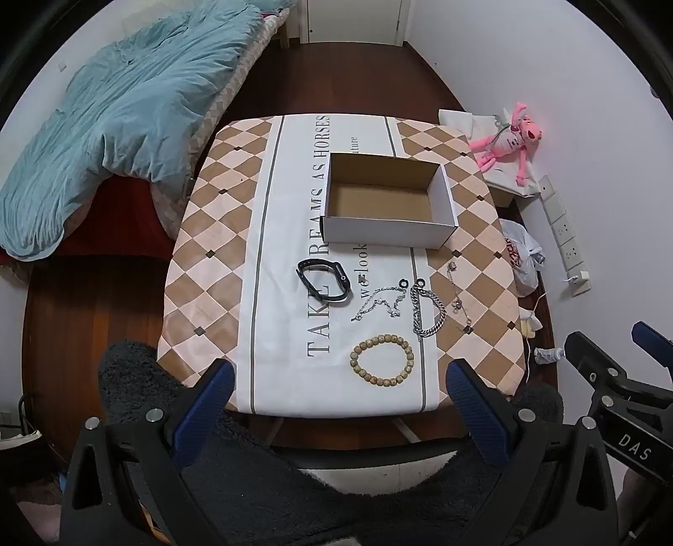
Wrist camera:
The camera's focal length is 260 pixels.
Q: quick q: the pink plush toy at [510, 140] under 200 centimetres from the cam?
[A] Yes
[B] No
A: A
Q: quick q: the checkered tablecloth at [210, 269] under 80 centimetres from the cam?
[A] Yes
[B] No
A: A
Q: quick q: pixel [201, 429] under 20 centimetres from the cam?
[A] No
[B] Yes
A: B
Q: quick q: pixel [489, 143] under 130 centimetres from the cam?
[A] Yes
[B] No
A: A
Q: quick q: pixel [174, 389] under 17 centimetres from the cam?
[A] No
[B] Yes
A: A
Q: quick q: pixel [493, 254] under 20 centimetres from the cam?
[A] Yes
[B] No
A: B
